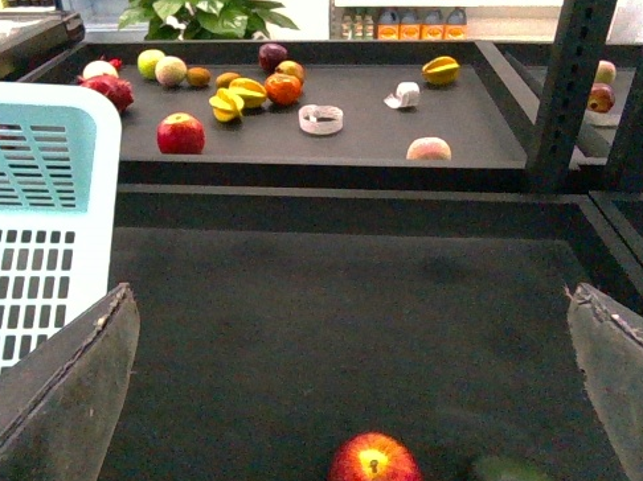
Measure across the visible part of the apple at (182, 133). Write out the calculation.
Actual size: about 9.1 cm
Edge pixels: (156, 133), (204, 133)
Size in pixels = 204 - 156 = 48 px
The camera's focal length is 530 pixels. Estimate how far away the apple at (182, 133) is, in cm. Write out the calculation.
Depth = focal length * actual size / size in pixels = 530 * 9.1 / 48 = 100.5 cm
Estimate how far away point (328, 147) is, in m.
1.057
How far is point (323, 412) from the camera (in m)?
0.557
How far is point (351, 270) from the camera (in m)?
0.745
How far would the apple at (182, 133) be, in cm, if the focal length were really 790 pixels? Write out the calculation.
Depth = focal length * actual size / size in pixels = 790 * 9.1 / 48 = 149.8 cm
